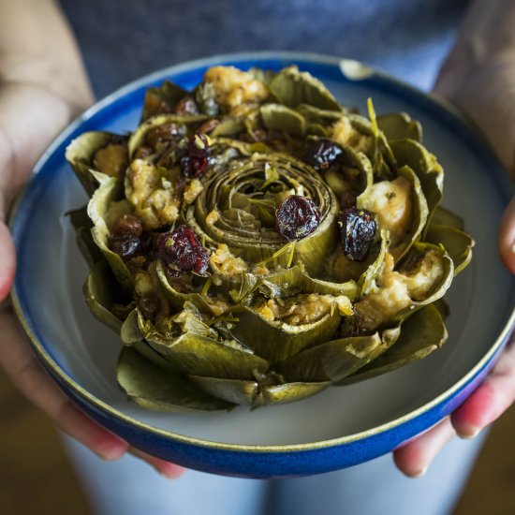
<question>Point (11, 83): how much farther than the dried cranberry at pixel (357, 233)?
a. 23.1 centimeters
b. 7.0 centimeters
c. 12.7 centimeters
d. 3.8 centimeters</question>
<answer>c. 12.7 centimeters</answer>
<question>From where this photo was taken, how far away is point (497, 148)?
a. 27.4 centimeters
b. 73.7 centimeters
c. 45.0 centimeters
d. 16.7 centimeters</question>
<answer>c. 45.0 centimeters</answer>
<question>Depth reading at the stuffed artichoke at pixel (263, 241)?
a. 18.0 centimeters
b. 38.3 centimeters
c. 81.2 centimeters
d. 172.2 centimeters</question>
<answer>b. 38.3 centimeters</answer>
<question>In this picture, how far from the camera is point (207, 231)?
a. 149.8 centimeters
b. 76.3 centimeters
c. 19.8 centimeters
d. 38.8 centimeters</question>
<answer>d. 38.8 centimeters</answer>
<question>In this picture, how far from the camera is point (416, 254)?
a. 19.7 centimeters
b. 39.1 centimeters</question>
<answer>b. 39.1 centimeters</answer>
